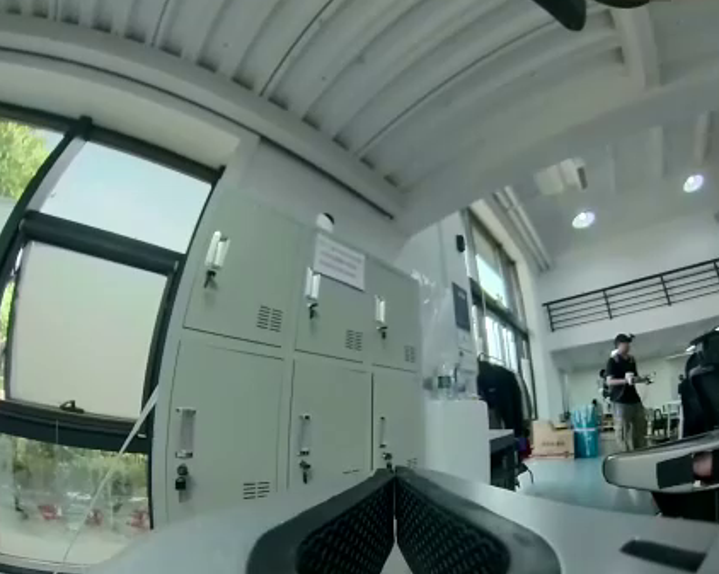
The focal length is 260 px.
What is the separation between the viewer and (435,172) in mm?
1857

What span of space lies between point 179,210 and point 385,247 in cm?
131.5

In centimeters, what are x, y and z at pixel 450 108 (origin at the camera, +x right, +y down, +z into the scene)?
(52.8, -113.2, 144.3)

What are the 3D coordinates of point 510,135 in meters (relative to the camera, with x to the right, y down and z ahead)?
(0.904, -0.996, 1.410)

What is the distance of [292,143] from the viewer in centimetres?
149.7

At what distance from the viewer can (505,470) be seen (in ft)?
4.502

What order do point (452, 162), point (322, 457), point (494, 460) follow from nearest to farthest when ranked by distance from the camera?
1. point (322, 457)
2. point (494, 460)
3. point (452, 162)

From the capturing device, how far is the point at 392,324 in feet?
3.227

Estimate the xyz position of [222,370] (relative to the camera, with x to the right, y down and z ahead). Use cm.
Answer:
(-32.5, 18.3, 54.9)

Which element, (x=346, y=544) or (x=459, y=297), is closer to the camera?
(x=346, y=544)

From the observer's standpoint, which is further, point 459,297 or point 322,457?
point 459,297

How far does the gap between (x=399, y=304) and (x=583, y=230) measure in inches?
238.91

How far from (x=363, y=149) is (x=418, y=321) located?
131.3 centimetres

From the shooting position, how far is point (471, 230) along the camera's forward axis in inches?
148.01

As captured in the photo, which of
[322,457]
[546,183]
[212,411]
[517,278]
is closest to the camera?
[212,411]

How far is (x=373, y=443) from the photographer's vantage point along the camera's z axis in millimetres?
727

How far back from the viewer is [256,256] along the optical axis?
2.348 ft

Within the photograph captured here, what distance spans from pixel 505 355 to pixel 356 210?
10.520ft

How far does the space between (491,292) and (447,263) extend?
6.490 ft

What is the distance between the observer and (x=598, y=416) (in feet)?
9.474

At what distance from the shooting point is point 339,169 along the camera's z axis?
165.7cm

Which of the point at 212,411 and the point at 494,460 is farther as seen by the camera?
the point at 494,460

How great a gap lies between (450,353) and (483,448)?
53.6 cm
